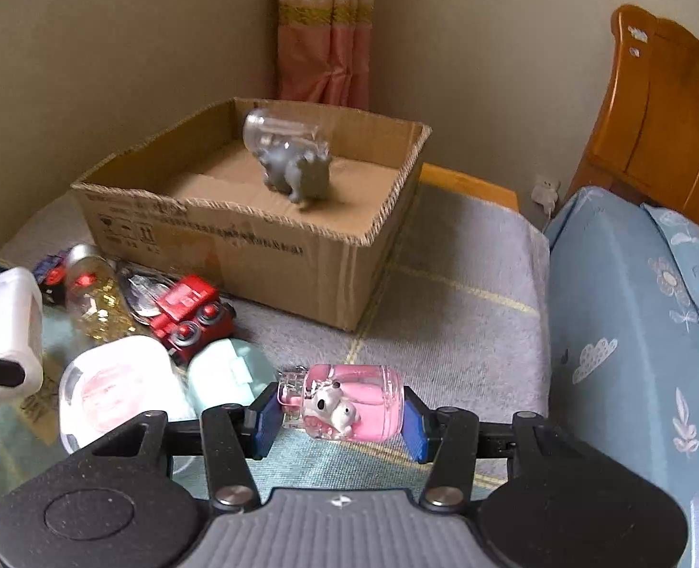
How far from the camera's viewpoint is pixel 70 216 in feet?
1.019

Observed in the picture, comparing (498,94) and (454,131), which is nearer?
(498,94)

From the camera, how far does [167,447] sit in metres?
0.075

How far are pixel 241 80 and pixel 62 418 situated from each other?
2.716 feet

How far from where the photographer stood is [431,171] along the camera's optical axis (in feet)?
1.413

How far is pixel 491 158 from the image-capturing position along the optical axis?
107.3 centimetres

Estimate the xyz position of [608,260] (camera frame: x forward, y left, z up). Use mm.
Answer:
(586, -530, 58)

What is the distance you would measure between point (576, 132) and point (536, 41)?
31.3cm

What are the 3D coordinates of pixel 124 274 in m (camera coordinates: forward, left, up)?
(0.247, 0.182, 0.011)

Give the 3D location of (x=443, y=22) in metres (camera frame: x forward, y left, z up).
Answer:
(0.831, -0.282, 0.792)

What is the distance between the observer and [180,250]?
0.229m

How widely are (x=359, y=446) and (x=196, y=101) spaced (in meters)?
0.723

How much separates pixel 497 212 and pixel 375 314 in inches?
8.72

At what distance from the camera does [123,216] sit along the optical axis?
0.731 ft

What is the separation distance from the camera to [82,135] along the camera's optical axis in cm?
39.4

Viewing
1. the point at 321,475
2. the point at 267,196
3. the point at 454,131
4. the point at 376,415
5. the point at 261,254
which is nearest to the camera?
the point at 376,415

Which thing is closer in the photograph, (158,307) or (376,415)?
(376,415)

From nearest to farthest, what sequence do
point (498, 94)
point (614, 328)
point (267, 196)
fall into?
point (267, 196)
point (614, 328)
point (498, 94)

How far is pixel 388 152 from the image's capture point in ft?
1.266

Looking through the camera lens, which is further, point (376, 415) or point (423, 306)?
point (423, 306)

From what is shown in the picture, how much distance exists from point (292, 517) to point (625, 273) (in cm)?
72.7

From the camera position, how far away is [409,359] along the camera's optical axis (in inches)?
8.99

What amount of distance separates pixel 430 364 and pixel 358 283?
0.077 meters
